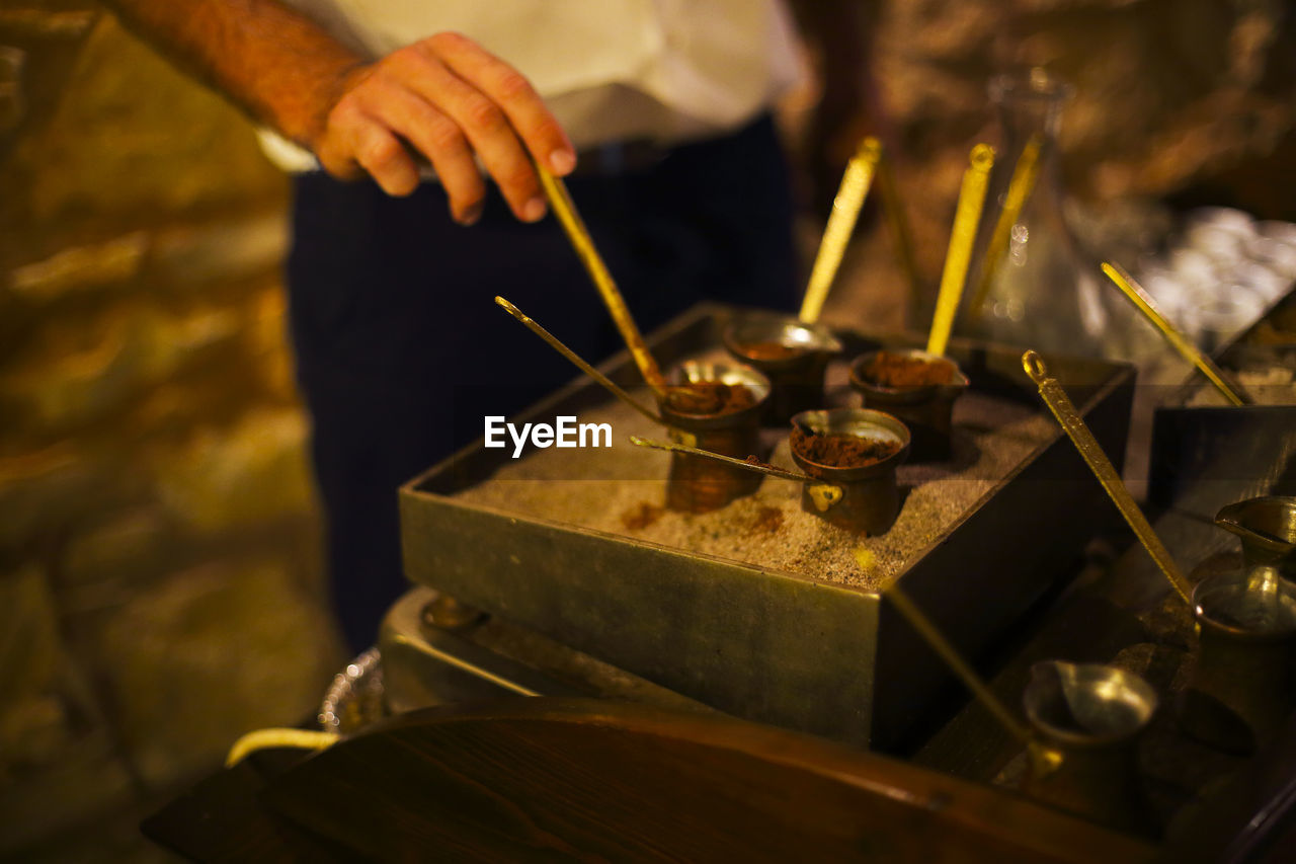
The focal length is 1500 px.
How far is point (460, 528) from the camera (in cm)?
85.7
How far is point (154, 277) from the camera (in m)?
1.653
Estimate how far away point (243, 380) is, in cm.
178.6
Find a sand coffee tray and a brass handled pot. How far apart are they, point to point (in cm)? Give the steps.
Sand coffee tray: pixel (768, 555), depth ≈ 79.5 cm
Brass handled pot: pixel (713, 436), depth ≈ 83.5 cm
Gap across the image ≈ 6.9 cm
Depth gap = 83.5 - 79.5 = 4.0 cm
Distance = √(gap across the image² + depth gap²) = √(6.9² + 4.0²) = 8.0 cm
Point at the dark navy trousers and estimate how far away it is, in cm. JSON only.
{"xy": [463, 347], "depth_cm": 131.6}
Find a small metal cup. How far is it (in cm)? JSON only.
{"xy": [1090, 740], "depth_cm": 64.5}
